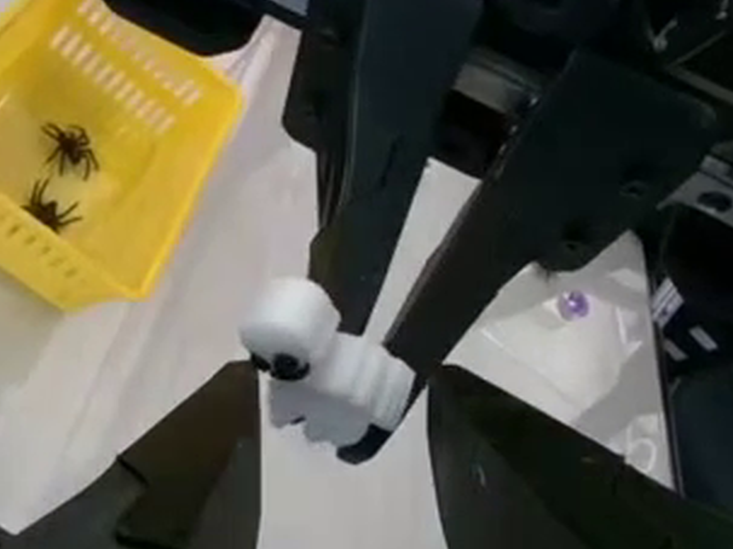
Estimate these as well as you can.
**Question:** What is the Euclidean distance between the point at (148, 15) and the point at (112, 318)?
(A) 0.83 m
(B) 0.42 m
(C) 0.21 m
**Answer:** C

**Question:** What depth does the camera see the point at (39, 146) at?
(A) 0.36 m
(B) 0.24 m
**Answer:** A

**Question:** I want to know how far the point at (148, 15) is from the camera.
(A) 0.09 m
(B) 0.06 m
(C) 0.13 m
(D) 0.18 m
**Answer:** D

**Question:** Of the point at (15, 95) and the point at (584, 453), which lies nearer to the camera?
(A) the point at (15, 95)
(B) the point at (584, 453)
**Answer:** B

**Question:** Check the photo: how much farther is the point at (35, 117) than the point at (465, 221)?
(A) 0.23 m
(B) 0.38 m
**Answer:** A

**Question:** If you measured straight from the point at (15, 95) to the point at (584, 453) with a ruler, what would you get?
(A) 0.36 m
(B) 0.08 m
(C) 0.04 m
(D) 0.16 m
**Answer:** A

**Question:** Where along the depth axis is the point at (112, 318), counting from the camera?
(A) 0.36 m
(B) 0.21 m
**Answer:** A

